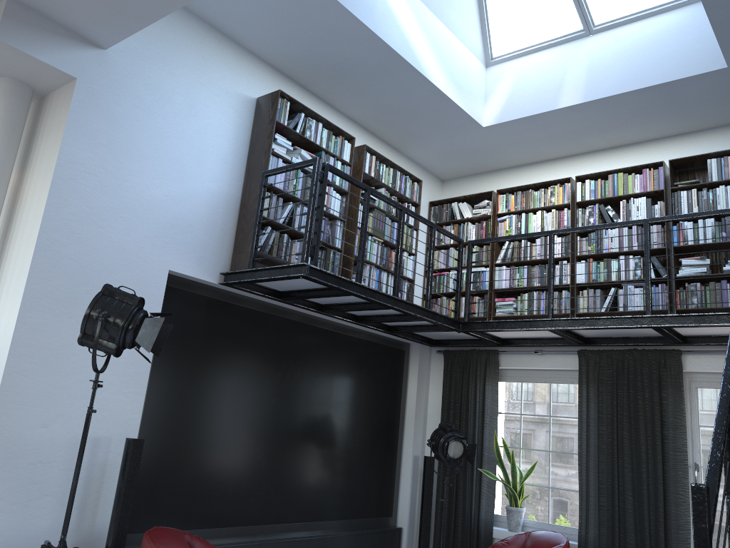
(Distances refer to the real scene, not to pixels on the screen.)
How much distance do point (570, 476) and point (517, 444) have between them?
2.04 ft

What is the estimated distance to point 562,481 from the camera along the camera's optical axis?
621cm

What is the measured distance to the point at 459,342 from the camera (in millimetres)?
7137

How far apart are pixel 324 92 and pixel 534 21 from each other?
2.17 m

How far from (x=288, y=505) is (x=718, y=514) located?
3671mm

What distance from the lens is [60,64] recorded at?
13.9 feet

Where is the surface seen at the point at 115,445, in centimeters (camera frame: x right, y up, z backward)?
(-168, -133, -426)

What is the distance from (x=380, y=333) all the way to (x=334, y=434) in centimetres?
119

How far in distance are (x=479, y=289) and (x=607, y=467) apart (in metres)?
2.15

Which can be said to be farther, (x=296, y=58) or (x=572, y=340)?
(x=572, y=340)

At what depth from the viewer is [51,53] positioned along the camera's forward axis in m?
4.19

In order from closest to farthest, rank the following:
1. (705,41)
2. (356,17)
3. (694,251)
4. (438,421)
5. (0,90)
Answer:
1. (0,90)
2. (356,17)
3. (705,41)
4. (694,251)
5. (438,421)

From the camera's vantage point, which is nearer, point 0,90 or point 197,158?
point 0,90

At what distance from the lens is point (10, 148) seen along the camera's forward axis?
432 cm

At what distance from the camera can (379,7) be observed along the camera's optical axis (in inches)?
207

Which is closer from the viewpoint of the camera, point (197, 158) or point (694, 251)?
point (197, 158)

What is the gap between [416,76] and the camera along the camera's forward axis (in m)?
5.73

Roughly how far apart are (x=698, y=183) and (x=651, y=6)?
1660 millimetres

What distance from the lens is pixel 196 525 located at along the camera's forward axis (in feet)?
15.8

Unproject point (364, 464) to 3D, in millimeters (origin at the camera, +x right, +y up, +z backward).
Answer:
(-4, -2192, -6430)

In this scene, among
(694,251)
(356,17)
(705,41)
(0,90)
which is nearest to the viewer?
(0,90)

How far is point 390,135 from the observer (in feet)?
22.6

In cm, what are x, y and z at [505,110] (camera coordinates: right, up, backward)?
(142, 140, -641)
